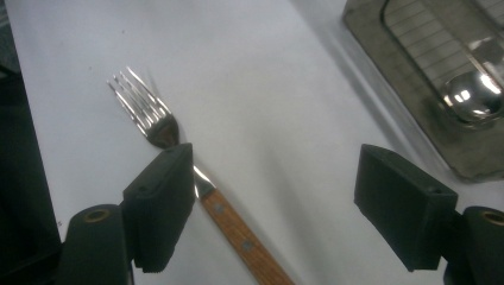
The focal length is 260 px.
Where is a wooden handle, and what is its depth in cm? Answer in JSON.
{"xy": [265, 268], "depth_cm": 14.6}
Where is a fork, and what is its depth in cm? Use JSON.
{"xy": [152, 118], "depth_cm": 18.4}
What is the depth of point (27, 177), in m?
0.213
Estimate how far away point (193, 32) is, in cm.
20.2
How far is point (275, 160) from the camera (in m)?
0.173
